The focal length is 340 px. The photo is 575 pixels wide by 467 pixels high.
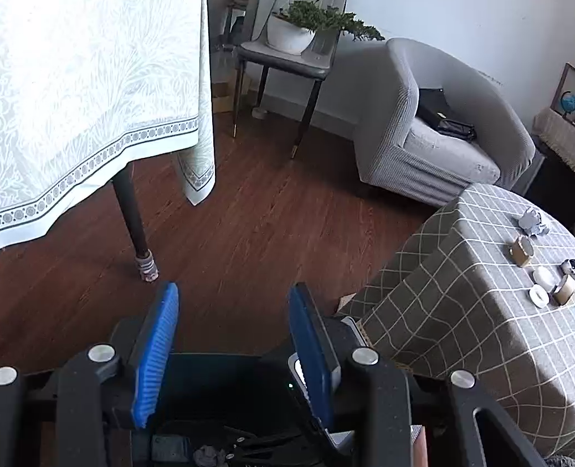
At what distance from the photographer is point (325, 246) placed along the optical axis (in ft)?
3.708

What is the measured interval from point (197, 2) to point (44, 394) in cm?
51.3

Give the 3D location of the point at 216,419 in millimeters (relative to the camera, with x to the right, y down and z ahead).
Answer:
(-127, 377, 604)

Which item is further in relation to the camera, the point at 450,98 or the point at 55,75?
the point at 450,98

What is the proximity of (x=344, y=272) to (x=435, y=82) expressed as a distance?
1108 mm

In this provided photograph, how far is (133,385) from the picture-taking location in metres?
0.075

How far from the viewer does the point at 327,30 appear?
1439 millimetres

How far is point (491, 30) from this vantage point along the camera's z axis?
4.319 ft

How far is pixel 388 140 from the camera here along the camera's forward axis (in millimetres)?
1179

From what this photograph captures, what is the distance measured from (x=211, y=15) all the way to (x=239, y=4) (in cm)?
51.7

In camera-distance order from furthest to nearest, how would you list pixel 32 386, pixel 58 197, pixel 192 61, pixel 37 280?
pixel 37 280
pixel 192 61
pixel 58 197
pixel 32 386

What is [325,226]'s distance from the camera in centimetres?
121.0

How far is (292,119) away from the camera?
1.880 m

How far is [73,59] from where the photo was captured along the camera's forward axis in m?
0.260

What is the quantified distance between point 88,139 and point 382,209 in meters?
1.240

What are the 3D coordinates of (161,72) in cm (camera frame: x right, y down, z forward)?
(-17.1, -22.5, 41.3)

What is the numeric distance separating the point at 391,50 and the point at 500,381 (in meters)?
1.307

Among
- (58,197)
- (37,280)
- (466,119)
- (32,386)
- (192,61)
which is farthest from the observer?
(466,119)

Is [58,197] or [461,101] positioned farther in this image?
[461,101]

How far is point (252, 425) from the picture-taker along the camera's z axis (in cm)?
55.9

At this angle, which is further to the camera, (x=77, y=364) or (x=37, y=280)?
(x=37, y=280)

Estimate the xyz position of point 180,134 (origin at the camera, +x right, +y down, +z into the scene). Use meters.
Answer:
(-0.166, -0.154, 0.498)

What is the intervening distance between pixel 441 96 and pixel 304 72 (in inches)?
28.13
